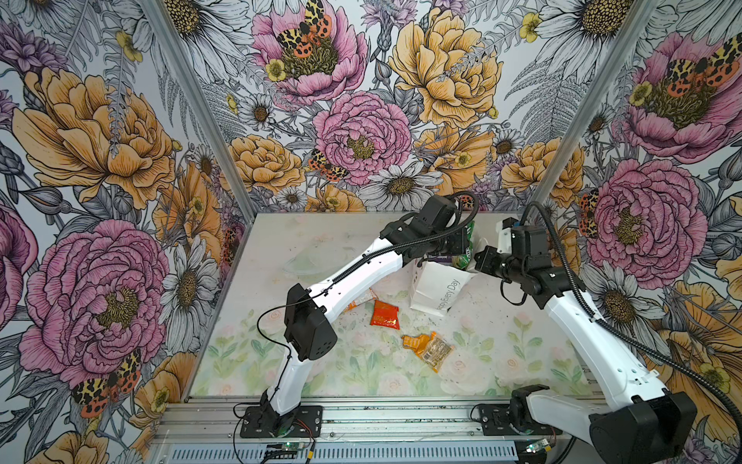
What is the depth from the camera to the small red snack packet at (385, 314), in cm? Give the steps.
Actual span ≈ 9.2 cm
Opposite edges: (371, 312), (399, 316)
Apparent span = sqrt((399 - 371)^2 + (316 - 312)^2) = 28 px
Focal length ≈ 290 px
Distance from the camera = focal length * actual span / apparent span = 290 * 9.2 / 28 = 95.3 cm
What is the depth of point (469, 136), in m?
1.011
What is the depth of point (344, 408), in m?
0.784
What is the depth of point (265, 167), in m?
1.088
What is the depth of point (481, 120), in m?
0.968
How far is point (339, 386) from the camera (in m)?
0.812
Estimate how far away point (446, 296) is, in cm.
83.7
